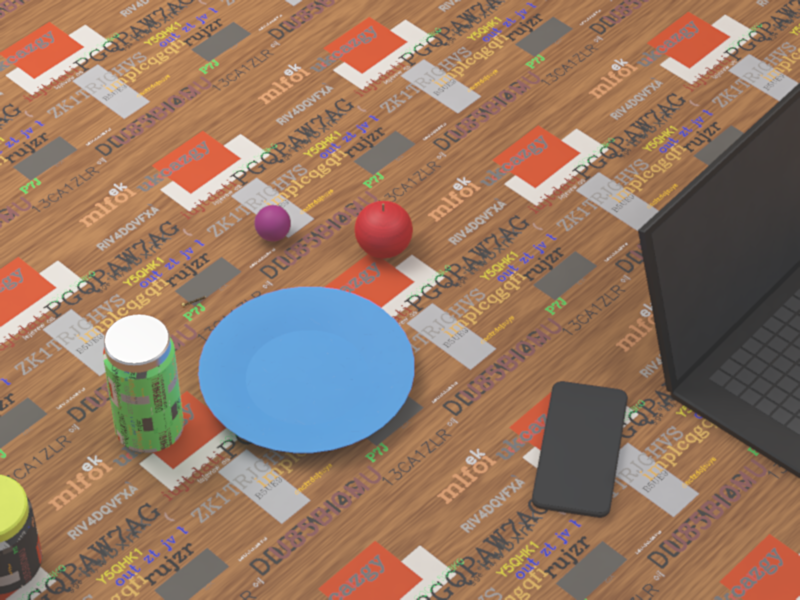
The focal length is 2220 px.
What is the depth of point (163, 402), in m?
2.170
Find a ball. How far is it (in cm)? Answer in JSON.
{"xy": [272, 223], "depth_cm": 238.6}
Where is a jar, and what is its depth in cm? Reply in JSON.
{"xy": [143, 383], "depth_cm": 213.7}
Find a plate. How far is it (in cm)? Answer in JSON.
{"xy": [306, 369], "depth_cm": 229.0}
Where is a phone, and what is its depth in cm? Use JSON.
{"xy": [580, 449], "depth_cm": 221.3}
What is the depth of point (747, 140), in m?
2.219
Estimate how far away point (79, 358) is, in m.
2.307
